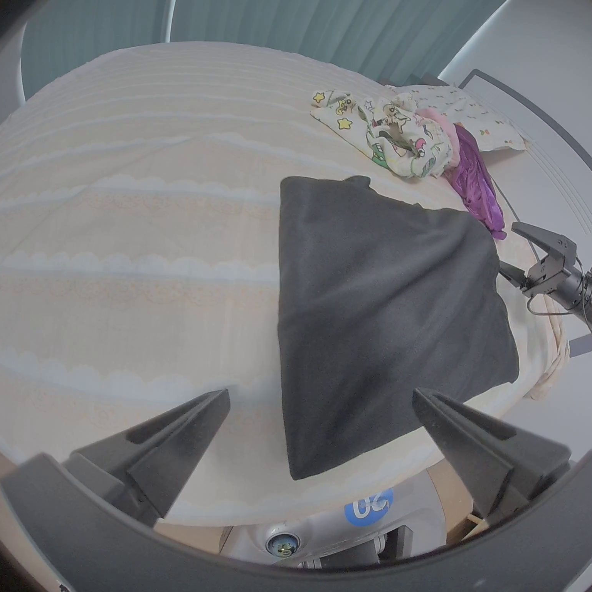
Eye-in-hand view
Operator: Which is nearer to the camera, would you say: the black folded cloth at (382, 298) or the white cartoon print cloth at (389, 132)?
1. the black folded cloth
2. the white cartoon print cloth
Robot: 1.
